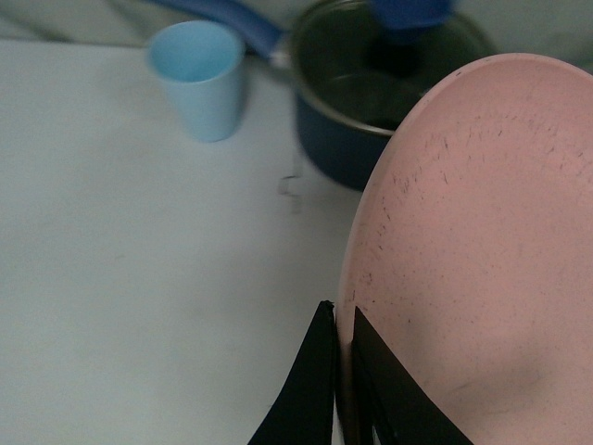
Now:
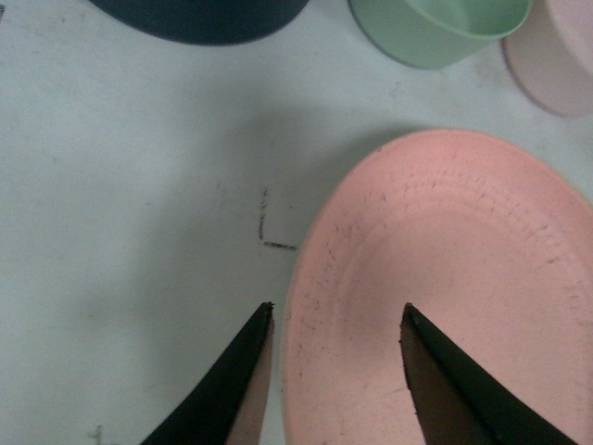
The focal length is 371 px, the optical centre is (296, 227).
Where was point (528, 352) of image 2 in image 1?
out of view
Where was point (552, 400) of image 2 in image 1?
out of view
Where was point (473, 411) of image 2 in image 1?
on the gripper
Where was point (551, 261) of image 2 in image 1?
out of view
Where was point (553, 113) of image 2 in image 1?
out of view
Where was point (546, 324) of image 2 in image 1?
out of view
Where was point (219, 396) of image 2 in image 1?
on the gripper
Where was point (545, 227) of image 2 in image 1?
out of view
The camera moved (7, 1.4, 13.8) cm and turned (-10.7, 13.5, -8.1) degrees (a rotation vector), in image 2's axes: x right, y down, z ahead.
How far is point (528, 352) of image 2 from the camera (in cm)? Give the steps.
In image 1: out of view, so can't triangulate
Estimated depth ≈ 20.4 cm
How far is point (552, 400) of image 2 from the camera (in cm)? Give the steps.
In image 1: out of view, so can't triangulate
Estimated depth ≈ 20.0 cm
